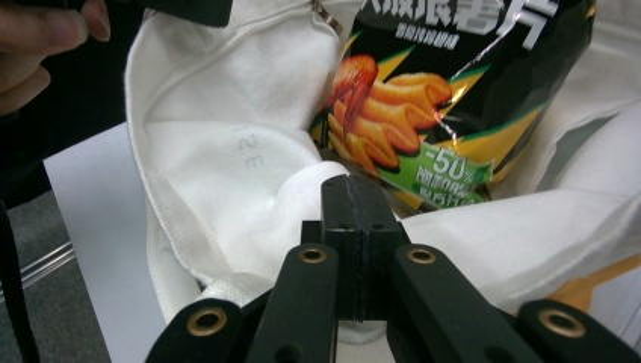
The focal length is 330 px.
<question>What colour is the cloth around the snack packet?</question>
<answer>White</answer>
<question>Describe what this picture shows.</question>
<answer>A black gripper points toward a shiny snack packet lying in white fabric, with part of a person's hand visible at the upper left.</answer>
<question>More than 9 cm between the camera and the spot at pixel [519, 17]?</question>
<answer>yes</answer>
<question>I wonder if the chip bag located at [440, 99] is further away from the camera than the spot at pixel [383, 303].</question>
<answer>yes</answer>
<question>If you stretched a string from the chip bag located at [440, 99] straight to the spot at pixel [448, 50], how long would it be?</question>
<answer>They're about 2.3 cm apart.</answer>
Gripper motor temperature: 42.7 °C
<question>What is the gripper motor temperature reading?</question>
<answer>The gripper motor temperature is 42.7 °C.</answer>
